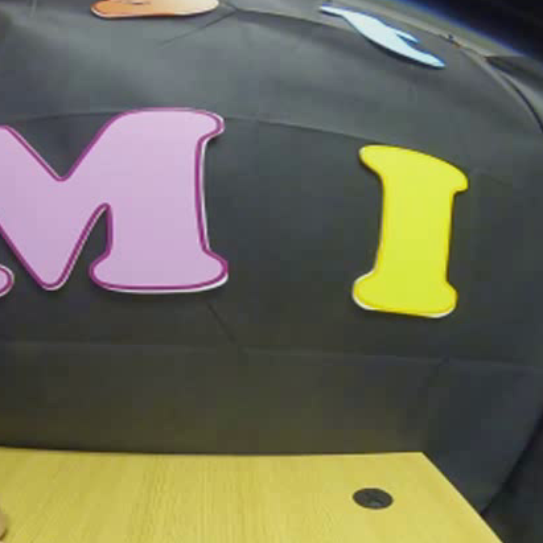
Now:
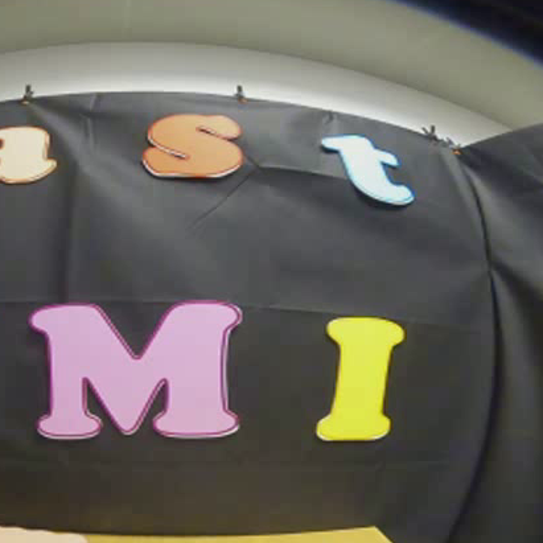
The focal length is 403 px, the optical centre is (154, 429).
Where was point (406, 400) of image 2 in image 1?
[474, 273]
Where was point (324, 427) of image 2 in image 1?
[363, 289]
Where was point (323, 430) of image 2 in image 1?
[362, 293]
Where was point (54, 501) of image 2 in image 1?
out of view
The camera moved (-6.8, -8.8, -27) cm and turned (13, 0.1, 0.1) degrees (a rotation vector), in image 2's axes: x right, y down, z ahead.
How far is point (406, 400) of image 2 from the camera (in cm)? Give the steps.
Match in image 1: (474, 273)
Lens distortion: too large to triangulate
Depth by eye ~ 68.0 cm
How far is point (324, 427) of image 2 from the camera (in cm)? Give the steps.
Match in image 1: (363, 289)
Lens distortion: too large to triangulate
Depth by eye ~ 70.2 cm
